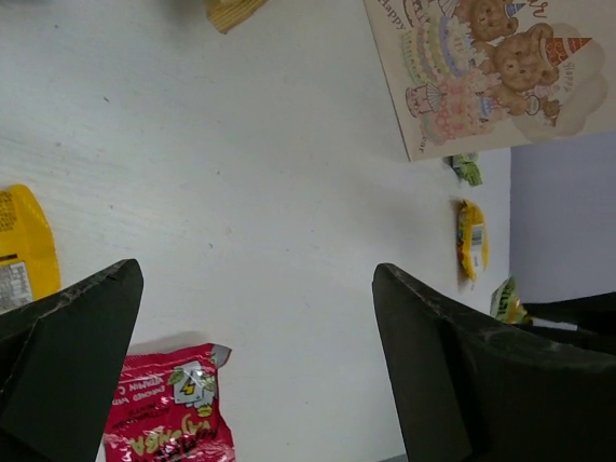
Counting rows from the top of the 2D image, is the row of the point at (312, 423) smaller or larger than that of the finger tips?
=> Larger.
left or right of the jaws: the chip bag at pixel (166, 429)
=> Left.
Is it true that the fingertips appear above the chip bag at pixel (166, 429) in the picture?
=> Yes.
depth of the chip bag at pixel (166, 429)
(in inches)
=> Roughly 10.9 inches.
